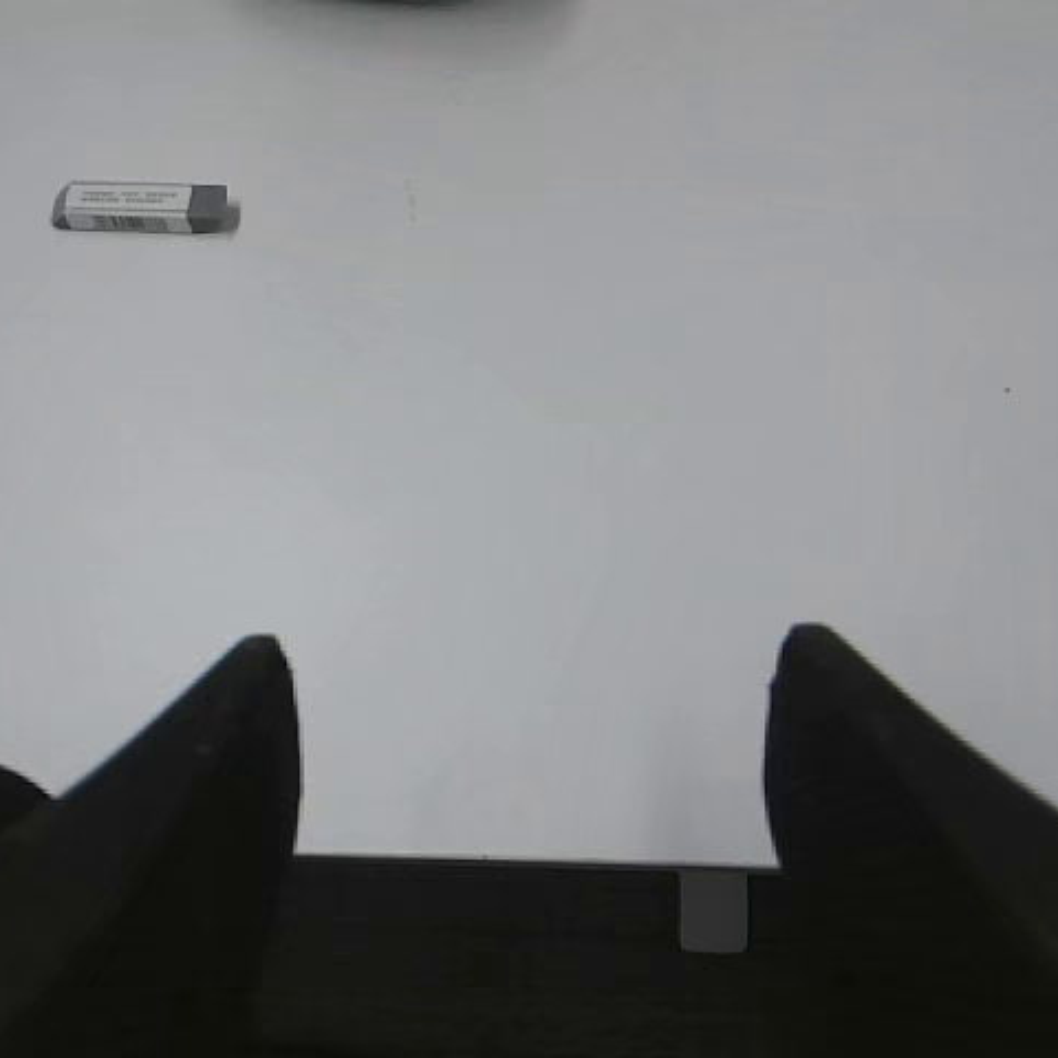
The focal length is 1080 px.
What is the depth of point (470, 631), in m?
0.33
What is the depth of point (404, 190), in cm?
40.4
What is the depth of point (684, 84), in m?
0.43
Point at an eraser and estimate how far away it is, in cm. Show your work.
Pixel: (87, 208)
Endpoints: (56, 205), (228, 209)
Size in the image = sqrt((228 - 56)^2 + (209 - 205)^2) = 172 px
Physical size: about 6.2 cm
Distance from the camera = focal length * physical size / size in the image = 1080 * 6.2 / 172 = 38.9 cm
